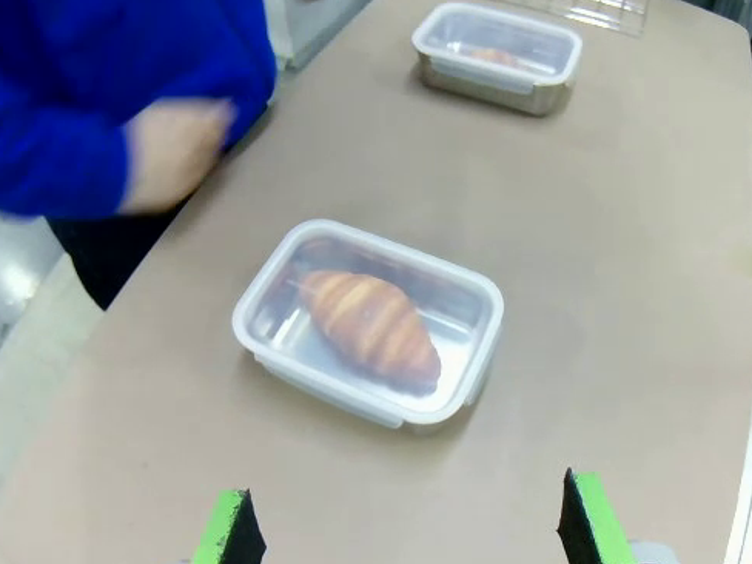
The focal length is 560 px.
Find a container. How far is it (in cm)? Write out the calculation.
Position in the image: (456, 304)
Opposite edges: (253, 281), (486, 370)
Size in the image = √((486 - 253)² + (370 - 281)²) = 249 px
Actual size ≈ 19.4 cm
Distance = focal length × actual size / size in the image = 560 × 19.4 / 249 = 43.6 cm
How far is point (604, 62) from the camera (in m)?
0.675
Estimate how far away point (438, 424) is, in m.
0.438
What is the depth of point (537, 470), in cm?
41.8
